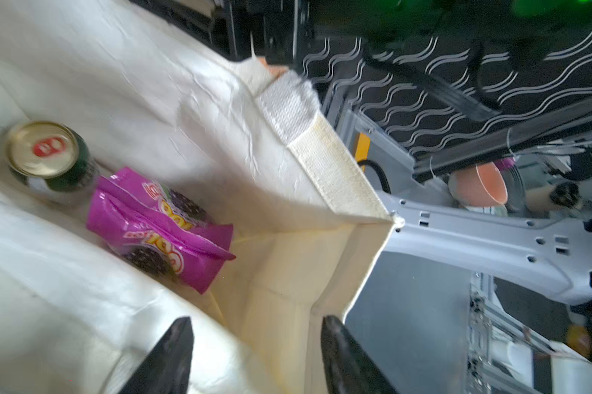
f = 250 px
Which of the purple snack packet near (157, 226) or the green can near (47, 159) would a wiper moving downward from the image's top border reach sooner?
The green can
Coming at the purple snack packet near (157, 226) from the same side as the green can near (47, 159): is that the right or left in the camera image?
Left
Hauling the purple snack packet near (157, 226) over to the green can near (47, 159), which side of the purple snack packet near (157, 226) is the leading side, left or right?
Left
